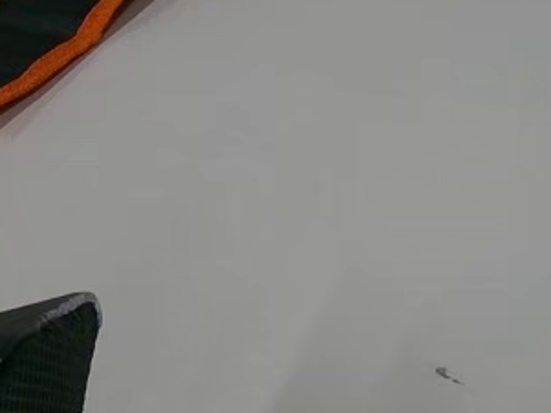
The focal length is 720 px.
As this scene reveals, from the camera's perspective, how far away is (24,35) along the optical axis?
29.7 centimetres

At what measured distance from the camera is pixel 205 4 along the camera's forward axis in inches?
11.90

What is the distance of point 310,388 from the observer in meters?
0.149

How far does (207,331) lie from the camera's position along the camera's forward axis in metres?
0.166
